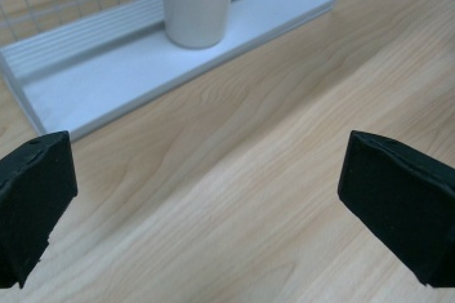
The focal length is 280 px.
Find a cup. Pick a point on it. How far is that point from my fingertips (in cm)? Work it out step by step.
Where the fingertips would meet: pixel (212, 153), depth ≈ 11.2 cm
Cup: pixel (195, 10), depth ≈ 25.3 cm
Forward = object depth − fingertip depth = 25.3 − 11.2 = 14.1 cm
Right of the fingertips ≈ -0.2 cm
Down from the fingertips ≈ -12.7 cm
Total distance = √(forward² + right² + down²) = √(14.1² + (-0.2)² + (-12.7)²) = 19.0 cm
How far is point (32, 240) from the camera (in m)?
0.067
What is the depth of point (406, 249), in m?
0.067
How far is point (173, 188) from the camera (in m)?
0.211
